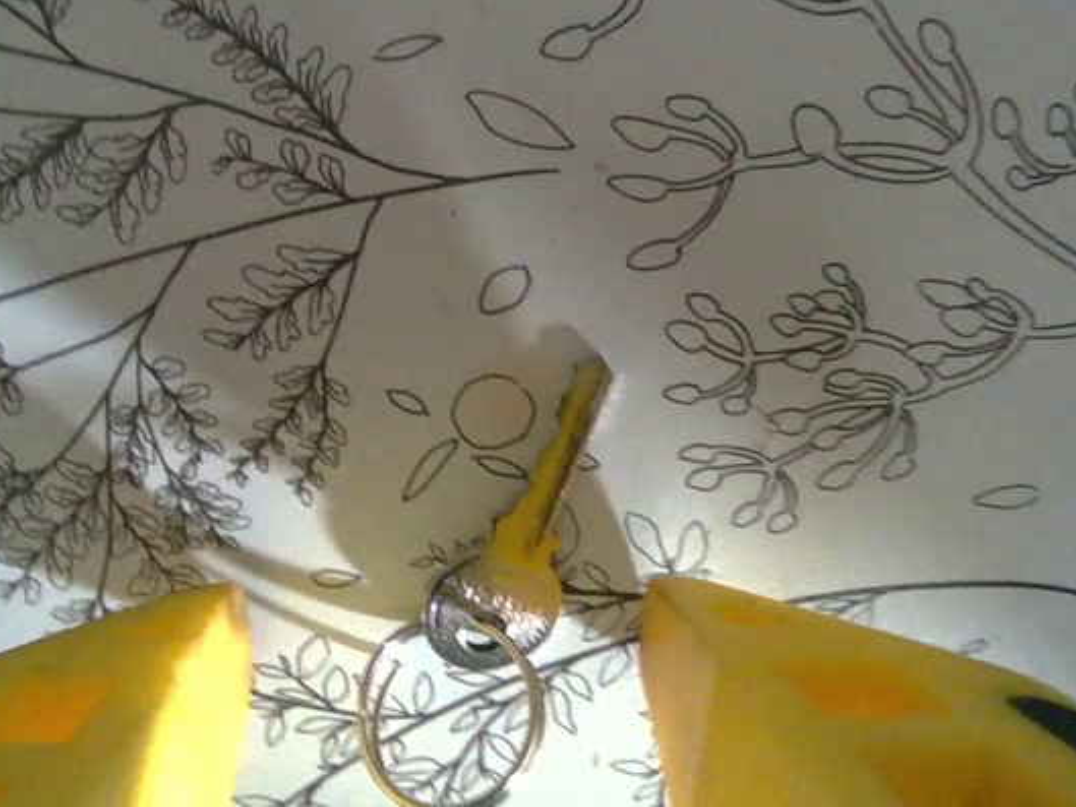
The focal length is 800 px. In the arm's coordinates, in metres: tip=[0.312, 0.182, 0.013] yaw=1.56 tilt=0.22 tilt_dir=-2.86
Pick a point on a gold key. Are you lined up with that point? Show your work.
Gold key: pixel (552, 478)
Going straight down, the gripper lands at: (447, 616)
Gap right in the image ≈ 0.012 m
Gap up in the image ≈ 0.018 m
Image right, in the arm's axes = (cos(yaw), sin(yaw)) = (cos(1.56), sin(1.56)) = (0.011, 1.000)
Image up, in the arm's axes = (-sin(yaw), cos(yaw)) = (-1.000, 0.011)
Move = gap right · image right + gap up · image up = 0.012 · (0.011, 1.000) + 0.018 · (-1.000, 0.011) = (-0.018, 0.012) m
New position = tip + move = (0.312, 0.182) + (-0.018, 0.012) = (0.294, 0.194) m
Length of the move = √((-0.018)² + 0.012²) = 0.022 m
Lined up (within 0.02 m)? 0.022 ≥ 0.02, so no
